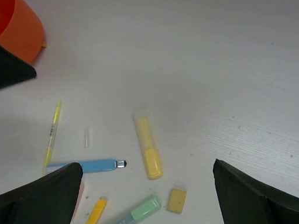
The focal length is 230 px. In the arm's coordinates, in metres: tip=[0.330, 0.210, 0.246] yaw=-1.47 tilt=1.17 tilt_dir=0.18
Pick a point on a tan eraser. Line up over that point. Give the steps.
Tan eraser: at (177, 200)
Where the gripper would land: (178, 188)
Error right in the picture: about -0.003 m
Error up in the picture: about -0.018 m
Picture right, in the arm's axes = (cos(yaw), sin(yaw)) = (cos(-1.47), sin(-1.47)) = (0.101, -0.995)
Picture up, in the arm's axes = (-sin(yaw), cos(yaw)) = (0.995, 0.101)
Move = error right * picture right + error up * picture up = -0.003 * (0.101, -0.995) + (-0.018) * (0.995, 0.101) = (-0.018, 0.001) m
New position = tip + move = (0.330, 0.210) + (-0.018, 0.001) = (0.312, 0.211) m
Distance to move = sqrt((-0.018)^2 + 0.001^2) = 0.018 m
Lined up to begin with (within 0.02 m)? 0.018 < 0.02, so yes
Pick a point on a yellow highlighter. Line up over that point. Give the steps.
Yellow highlighter: at (148, 148)
Where the gripper would land: (178, 188)
Error right in the picture: about -0.045 m
Error up in the picture: about 0.065 m
Picture right, in the arm's axes = (cos(yaw), sin(yaw)) = (cos(-1.47), sin(-1.47)) = (0.101, -0.995)
Picture up, in the arm's axes = (-sin(yaw), cos(yaw)) = (0.995, 0.101)
Move = error right * picture right + error up * picture up = -0.045 * (0.101, -0.995) + 0.065 * (0.995, 0.101) = (0.060, 0.051) m
New position = tip + move = (0.330, 0.210) + (0.060, 0.051) = (0.390, 0.261) m
Distance to move = sqrt(0.060^2 + 0.051^2) = 0.079 m
Lined up to begin with (within 0.02 m)? 0.079 >= 0.02, so no
